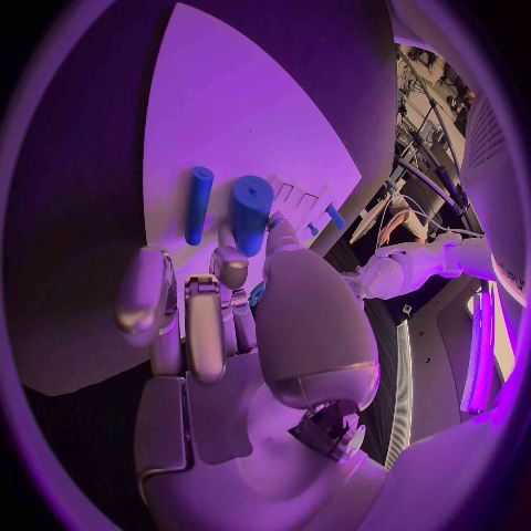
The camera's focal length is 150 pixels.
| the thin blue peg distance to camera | 9 centimeters |
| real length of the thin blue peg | 5 centimeters |
